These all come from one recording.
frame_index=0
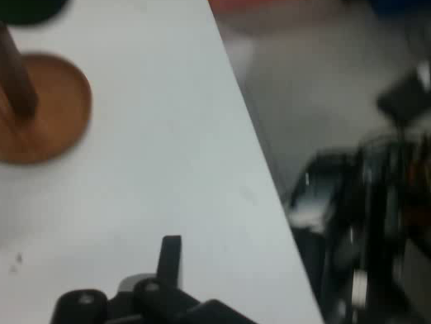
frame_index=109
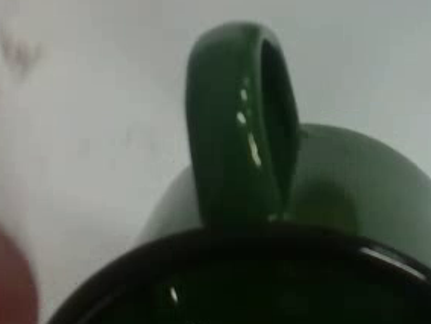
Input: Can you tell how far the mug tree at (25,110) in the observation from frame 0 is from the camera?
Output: Its depth is about 558 mm.
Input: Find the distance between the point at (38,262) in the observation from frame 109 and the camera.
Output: Depth: 361 mm.
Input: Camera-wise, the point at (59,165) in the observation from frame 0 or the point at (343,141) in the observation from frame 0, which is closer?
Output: Closer: the point at (59,165) in the observation from frame 0
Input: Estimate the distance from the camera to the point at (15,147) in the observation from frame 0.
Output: The point at (15,147) in the observation from frame 0 sits about 548 mm away.
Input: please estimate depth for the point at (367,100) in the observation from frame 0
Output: 1361 mm from the camera.
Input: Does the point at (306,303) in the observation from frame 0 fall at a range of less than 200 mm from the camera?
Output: No.
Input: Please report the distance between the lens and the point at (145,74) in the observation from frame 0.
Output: The camera is 615 mm from the point at (145,74) in the observation from frame 0.
